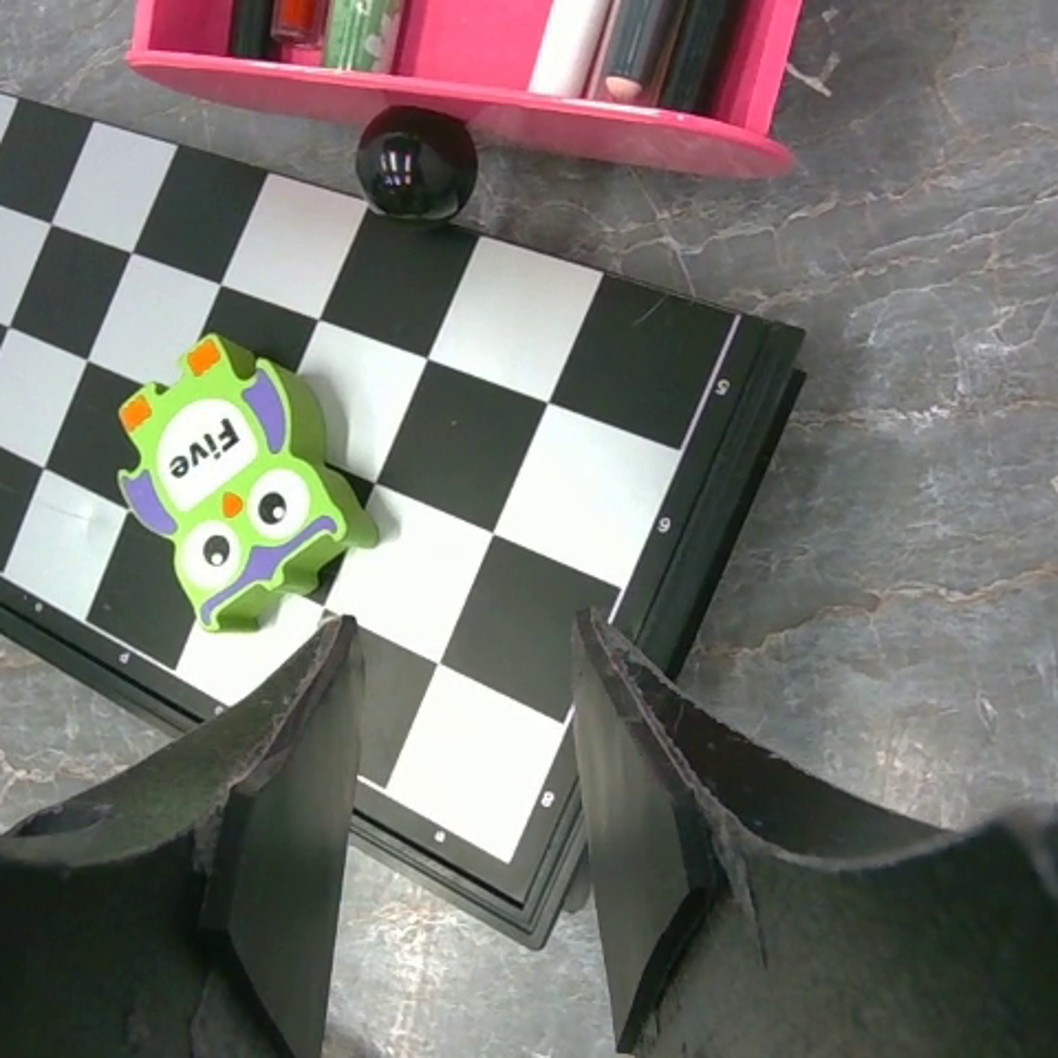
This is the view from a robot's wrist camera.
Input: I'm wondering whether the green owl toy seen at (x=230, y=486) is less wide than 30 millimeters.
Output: No
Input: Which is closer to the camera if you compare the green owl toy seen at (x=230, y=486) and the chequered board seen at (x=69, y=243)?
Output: The green owl toy
